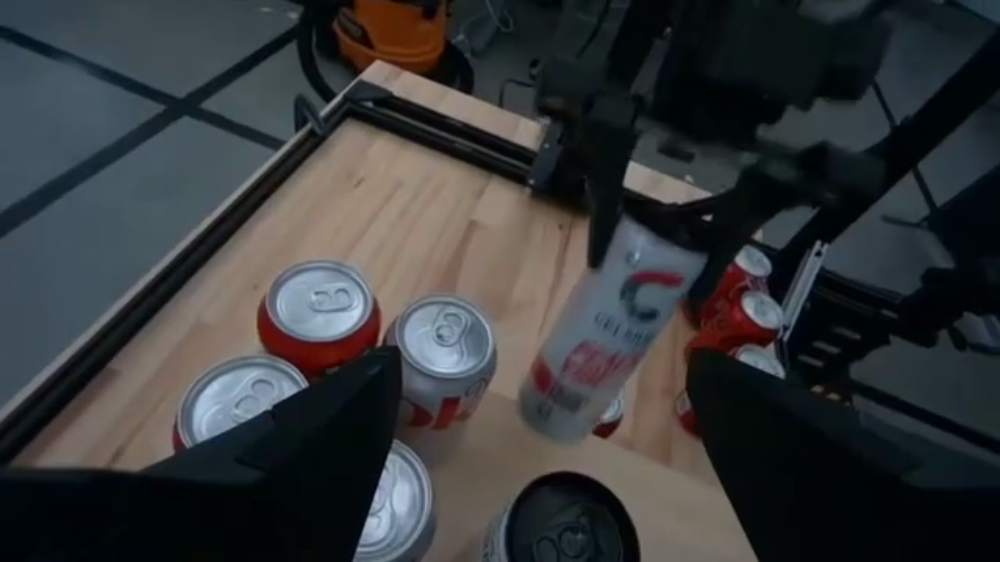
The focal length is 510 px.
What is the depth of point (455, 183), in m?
0.760
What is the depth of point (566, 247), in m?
0.735
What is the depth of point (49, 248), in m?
1.392
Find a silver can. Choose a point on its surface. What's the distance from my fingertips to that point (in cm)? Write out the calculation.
Where the fingertips would meet: pixel (550, 373), depth ≈ 11.0 cm
Silver can: pixel (600, 325), depth ≈ 27.9 cm
Forward = object depth - fingertip depth = 27.9 - 11.0 = 16.9 cm
Right of the fingertips ≈ 4.4 cm
Down from the fingertips ≈ 0.3 cm
Straight-line distance = √(forward² + right² + down²) = √(16.9² + 4.4² + 0.3²) = 17.5 cm
